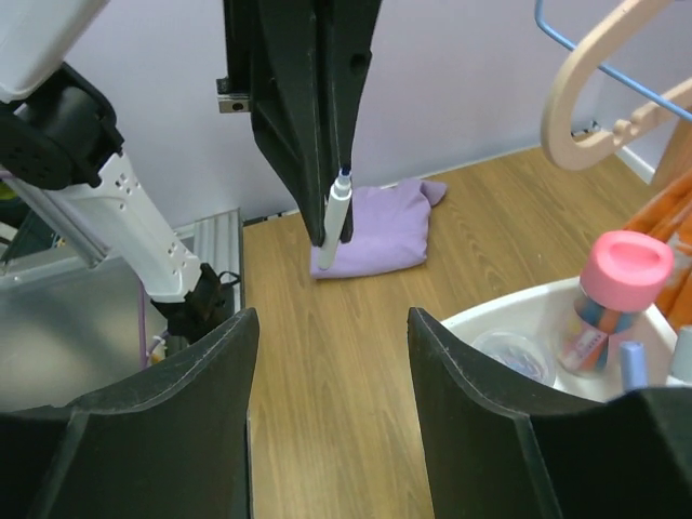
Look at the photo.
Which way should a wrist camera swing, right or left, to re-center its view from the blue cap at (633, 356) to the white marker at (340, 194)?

Left

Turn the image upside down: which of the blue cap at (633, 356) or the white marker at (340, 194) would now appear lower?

The white marker

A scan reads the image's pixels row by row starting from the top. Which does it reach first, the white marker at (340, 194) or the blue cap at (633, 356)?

The white marker

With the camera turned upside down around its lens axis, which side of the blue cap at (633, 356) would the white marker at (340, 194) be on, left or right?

Right

